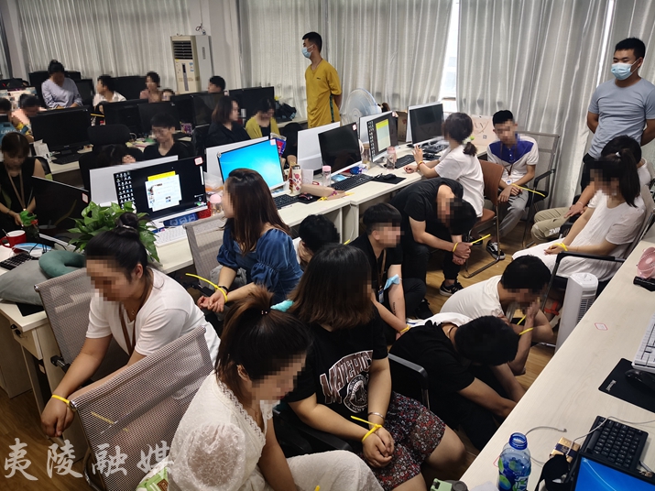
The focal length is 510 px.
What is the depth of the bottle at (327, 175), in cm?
388.7
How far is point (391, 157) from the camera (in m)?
4.05
